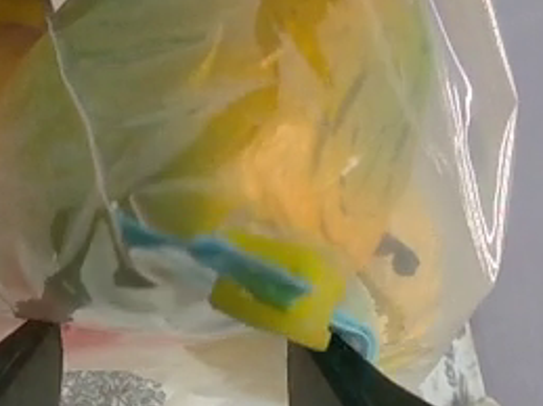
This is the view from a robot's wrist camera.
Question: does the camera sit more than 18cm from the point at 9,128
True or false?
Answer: False.

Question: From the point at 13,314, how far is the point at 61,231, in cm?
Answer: 2.4cm.

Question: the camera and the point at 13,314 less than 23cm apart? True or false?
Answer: True.

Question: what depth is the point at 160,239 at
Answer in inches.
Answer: 4.5in.

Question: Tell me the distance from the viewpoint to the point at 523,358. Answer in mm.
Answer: 718mm.

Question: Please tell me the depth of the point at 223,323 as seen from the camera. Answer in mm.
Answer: 124mm.

